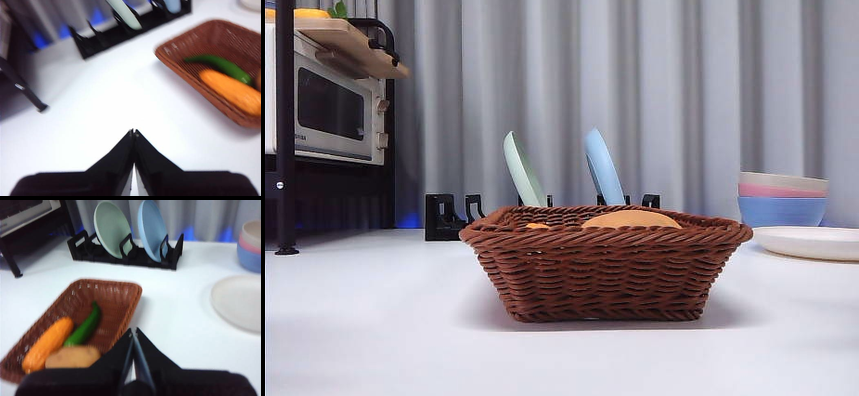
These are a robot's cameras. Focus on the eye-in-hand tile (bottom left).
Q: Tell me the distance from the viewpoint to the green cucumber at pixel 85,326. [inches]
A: Somewhere near 15.2 inches.
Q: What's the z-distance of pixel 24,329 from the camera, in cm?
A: Close to 45.9 centimetres.
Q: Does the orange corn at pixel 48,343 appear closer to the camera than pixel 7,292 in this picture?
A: yep
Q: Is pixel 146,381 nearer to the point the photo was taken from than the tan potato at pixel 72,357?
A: yep
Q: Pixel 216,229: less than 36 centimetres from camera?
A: nope
